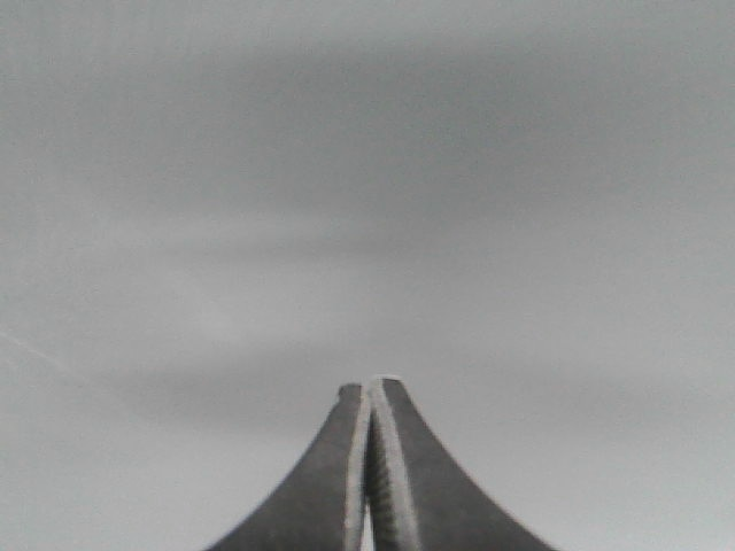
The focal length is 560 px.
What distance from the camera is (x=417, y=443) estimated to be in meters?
0.087

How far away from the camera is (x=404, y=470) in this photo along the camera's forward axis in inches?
3.14

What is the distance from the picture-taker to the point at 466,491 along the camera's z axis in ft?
0.244

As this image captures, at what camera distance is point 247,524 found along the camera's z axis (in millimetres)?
66

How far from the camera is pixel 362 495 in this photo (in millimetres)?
73

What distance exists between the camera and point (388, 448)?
8.8 centimetres

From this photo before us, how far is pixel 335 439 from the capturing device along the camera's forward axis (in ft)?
0.295

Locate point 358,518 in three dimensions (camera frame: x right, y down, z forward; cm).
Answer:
(-0.2, 3.3, 7.3)

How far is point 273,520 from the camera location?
68 millimetres

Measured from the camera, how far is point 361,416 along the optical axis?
0.098 m
